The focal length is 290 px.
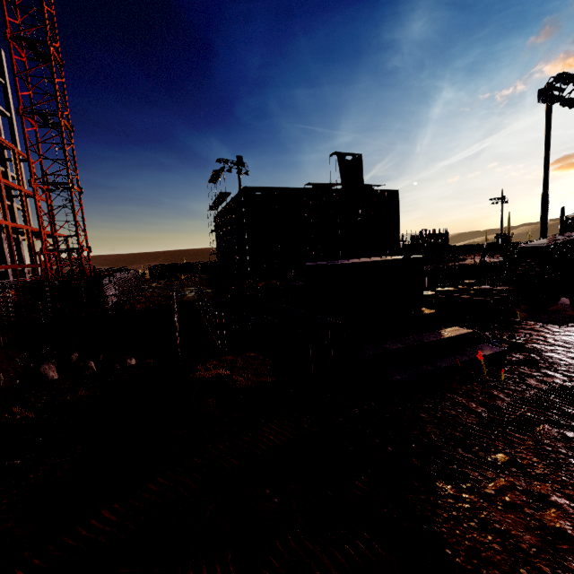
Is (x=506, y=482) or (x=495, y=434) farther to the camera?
(x=495, y=434)

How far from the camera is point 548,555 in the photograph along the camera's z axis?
3.14 metres

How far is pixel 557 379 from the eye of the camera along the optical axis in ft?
22.7

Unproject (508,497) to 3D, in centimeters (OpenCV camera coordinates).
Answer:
(300, 284, 387)

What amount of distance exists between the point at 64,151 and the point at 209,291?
16.1 metres

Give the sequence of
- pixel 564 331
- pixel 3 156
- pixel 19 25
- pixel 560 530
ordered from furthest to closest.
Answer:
pixel 3 156 → pixel 19 25 → pixel 564 331 → pixel 560 530

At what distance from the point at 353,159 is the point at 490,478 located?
131 ft

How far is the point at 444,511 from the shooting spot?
373 cm

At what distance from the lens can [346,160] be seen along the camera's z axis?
37844 mm

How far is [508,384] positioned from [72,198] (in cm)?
2847

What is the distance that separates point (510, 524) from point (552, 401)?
12.1 ft

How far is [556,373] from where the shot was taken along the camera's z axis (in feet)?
23.7

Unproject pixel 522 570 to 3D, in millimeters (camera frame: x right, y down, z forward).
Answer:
(2471, 2979, 3012)

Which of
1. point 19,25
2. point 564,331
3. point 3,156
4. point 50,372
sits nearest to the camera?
point 564,331

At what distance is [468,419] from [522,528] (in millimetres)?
2312

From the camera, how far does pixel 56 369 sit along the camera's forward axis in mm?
16703

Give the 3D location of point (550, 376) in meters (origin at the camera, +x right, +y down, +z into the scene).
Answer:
(6.52, 2.21, 7.11)

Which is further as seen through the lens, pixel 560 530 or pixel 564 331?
pixel 564 331

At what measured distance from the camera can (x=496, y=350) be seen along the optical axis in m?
8.01

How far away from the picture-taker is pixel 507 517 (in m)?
3.59

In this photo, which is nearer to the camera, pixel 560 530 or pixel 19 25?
pixel 560 530

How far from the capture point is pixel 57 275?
2462 centimetres

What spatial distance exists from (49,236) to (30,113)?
25277mm
